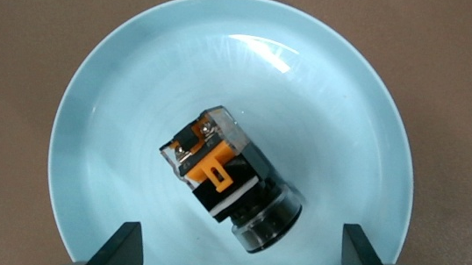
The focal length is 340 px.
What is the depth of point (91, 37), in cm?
19.0
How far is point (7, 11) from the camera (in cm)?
19.5
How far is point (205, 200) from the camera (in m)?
0.151
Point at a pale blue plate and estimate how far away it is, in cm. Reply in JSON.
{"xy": [304, 94], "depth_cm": 17.6}
